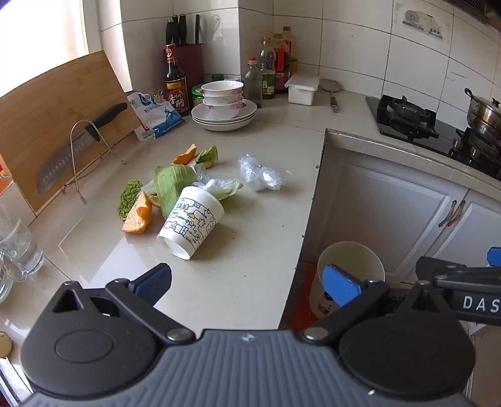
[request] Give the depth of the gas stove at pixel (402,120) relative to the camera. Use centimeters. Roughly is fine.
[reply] Looks like 68 cm.
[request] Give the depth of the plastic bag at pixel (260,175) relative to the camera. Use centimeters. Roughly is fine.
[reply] Looks like 39 cm.
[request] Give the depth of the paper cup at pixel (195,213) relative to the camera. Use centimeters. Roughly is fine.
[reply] Looks like 30 cm.
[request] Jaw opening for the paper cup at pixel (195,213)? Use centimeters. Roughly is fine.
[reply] 6 cm or so.
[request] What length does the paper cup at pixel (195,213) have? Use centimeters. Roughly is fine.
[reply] I'd say 9 cm.
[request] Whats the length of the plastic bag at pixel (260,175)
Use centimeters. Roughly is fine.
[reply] Probably 9 cm.
